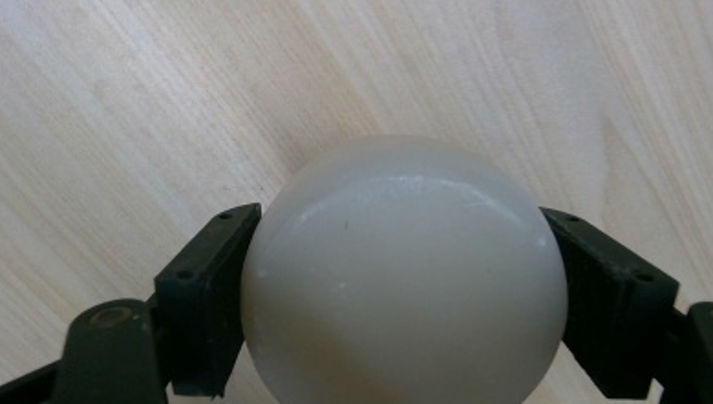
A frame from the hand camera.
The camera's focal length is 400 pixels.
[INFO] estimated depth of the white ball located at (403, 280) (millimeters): 72
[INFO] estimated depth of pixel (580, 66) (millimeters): 137
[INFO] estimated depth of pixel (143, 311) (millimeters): 65
